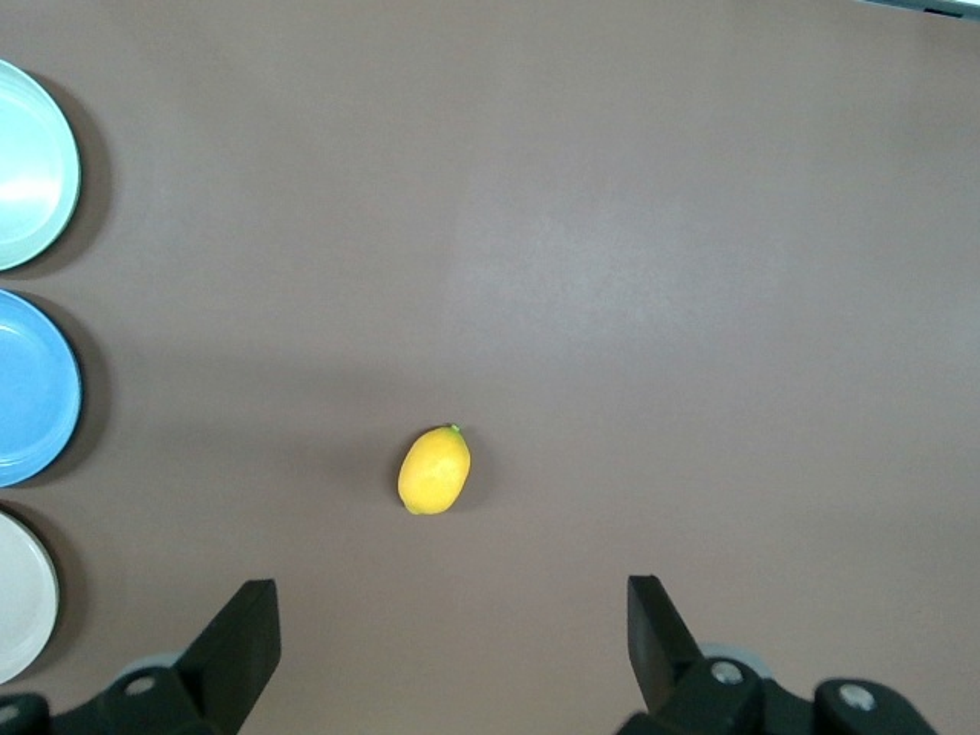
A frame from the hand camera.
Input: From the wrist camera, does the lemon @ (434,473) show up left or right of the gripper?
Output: Left.
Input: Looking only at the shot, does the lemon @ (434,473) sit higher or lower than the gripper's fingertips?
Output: Higher.
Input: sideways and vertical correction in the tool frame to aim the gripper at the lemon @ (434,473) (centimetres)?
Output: 3.9 cm left, 7.5 cm down.
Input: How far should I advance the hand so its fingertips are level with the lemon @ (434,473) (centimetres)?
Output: 36.0 cm.
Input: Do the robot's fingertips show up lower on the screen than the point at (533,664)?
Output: No.
